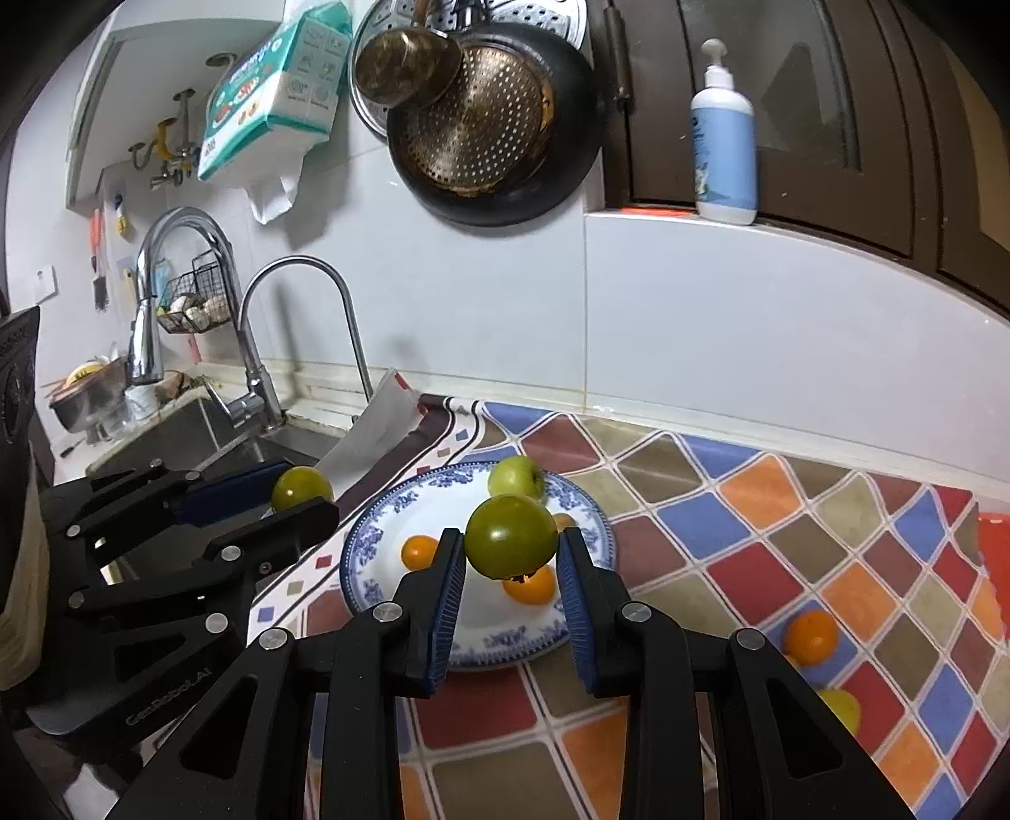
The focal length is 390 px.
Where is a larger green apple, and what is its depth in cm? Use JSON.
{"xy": [517, 474], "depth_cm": 32.3}
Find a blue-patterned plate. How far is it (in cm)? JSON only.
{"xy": [499, 630], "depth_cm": 23.6}
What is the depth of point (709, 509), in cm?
32.4
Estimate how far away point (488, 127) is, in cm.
25.7
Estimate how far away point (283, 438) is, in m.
0.53
